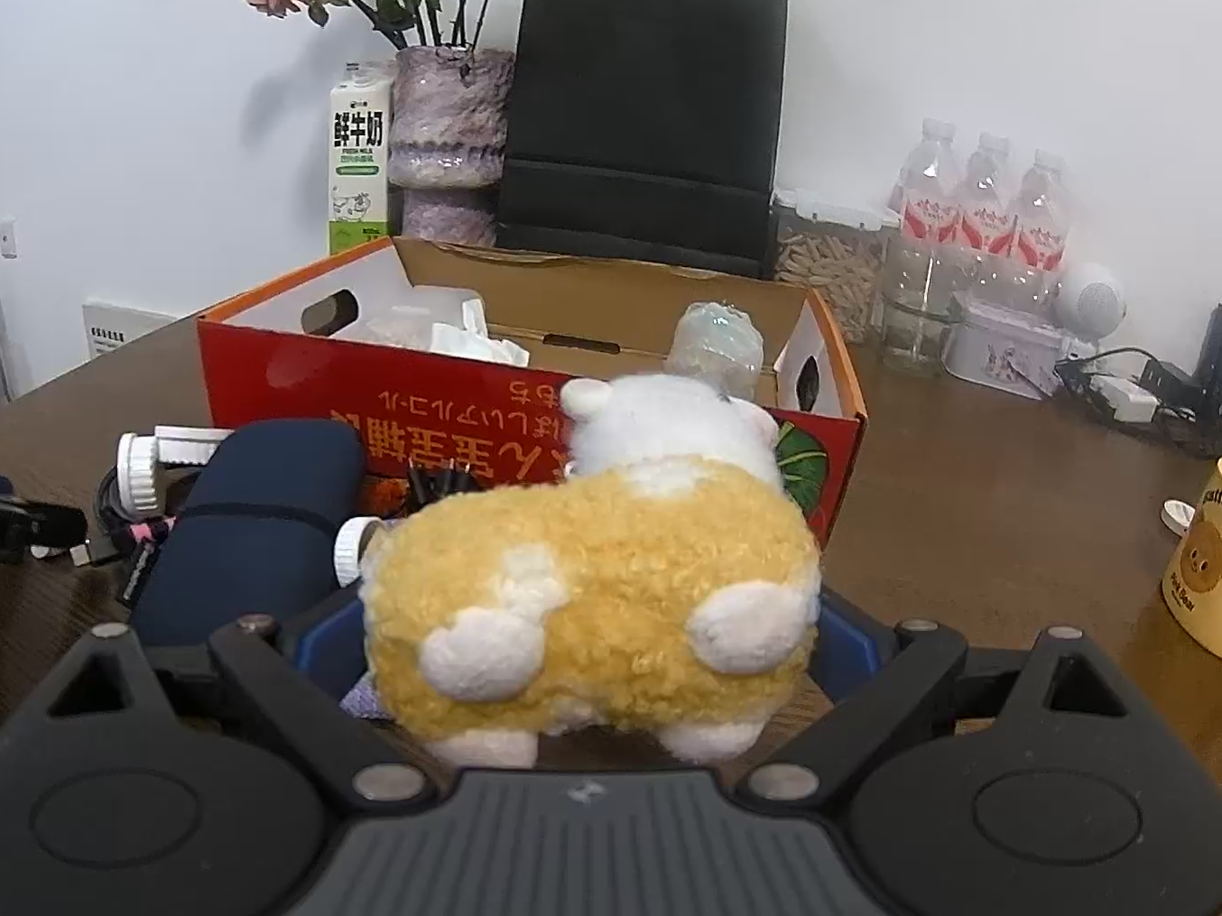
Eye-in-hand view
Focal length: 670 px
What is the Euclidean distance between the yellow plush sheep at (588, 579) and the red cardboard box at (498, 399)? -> 18.6 centimetres
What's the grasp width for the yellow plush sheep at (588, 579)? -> 8.2 centimetres
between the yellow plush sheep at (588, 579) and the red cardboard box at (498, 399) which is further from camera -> the red cardboard box
